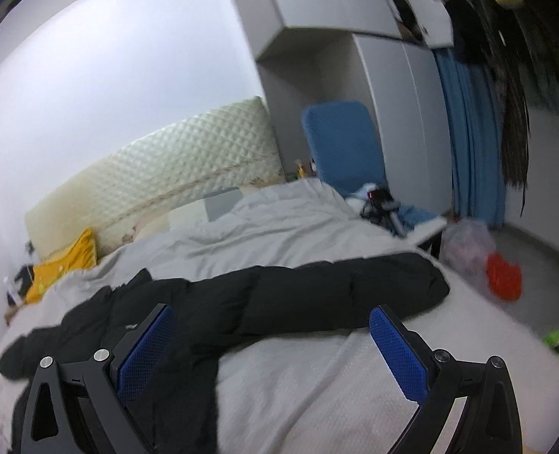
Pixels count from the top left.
Operator: How far does point (231, 298) lie from the point of view of this shot? Measure in centimetres. Leave out the unit.
Robot: 34.1
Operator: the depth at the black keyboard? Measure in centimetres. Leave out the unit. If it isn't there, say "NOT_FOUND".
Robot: NOT_FOUND
Operator: What's the camera's distance to the blue chair? Measure in centimetres. Leave out the unit. If it isn't there, say "NOT_FOUND".
Robot: 87.5
Operator: Locate the bed with one point. If it isn't there, say "NOT_FOUND".
Robot: (310, 394)
